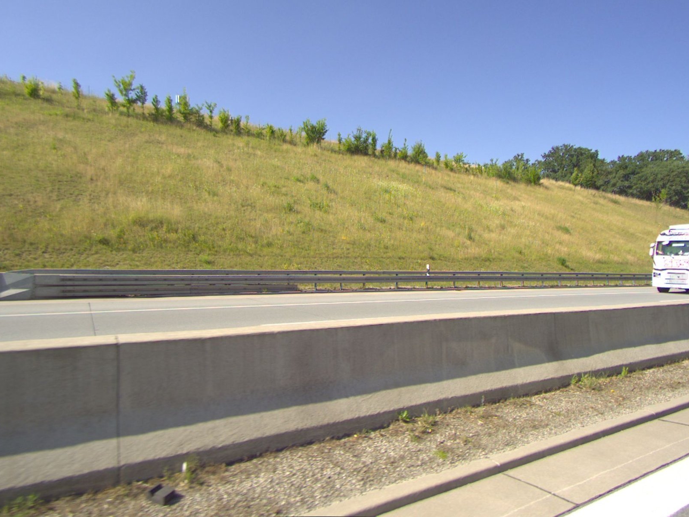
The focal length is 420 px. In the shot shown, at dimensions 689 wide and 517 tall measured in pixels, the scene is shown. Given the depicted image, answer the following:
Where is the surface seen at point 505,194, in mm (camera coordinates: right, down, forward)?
(20308, -7792, 54787)

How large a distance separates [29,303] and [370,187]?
30356 millimetres

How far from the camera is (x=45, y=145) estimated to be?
24.8m

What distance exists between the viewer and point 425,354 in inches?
167

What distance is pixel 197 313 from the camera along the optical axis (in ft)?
32.0

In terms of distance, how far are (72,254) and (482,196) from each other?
43.5m

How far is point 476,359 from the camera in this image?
4.63 meters

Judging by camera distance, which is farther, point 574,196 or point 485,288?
point 574,196

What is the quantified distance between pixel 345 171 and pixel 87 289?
31035 mm

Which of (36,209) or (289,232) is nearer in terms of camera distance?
(36,209)

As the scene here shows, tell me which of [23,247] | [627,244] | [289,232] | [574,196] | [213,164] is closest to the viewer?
[23,247]

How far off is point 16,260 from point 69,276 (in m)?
3.54

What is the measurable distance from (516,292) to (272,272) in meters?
10.6

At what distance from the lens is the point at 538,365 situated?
5112 mm

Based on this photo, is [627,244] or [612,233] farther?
[612,233]

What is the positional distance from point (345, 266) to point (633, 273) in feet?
83.2

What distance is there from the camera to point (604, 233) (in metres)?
50.6

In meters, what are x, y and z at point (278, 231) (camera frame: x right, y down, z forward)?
(-3.73, -1.45, 23.58)

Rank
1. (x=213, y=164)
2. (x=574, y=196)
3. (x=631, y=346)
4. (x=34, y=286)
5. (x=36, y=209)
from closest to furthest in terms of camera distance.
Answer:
(x=631, y=346), (x=34, y=286), (x=36, y=209), (x=213, y=164), (x=574, y=196)

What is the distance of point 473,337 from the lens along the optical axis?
4662 millimetres

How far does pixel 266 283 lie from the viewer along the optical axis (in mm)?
17315

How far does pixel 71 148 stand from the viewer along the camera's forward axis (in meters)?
25.5

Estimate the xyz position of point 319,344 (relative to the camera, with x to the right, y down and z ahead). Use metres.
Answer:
(-0.22, 0.71, 3.60)
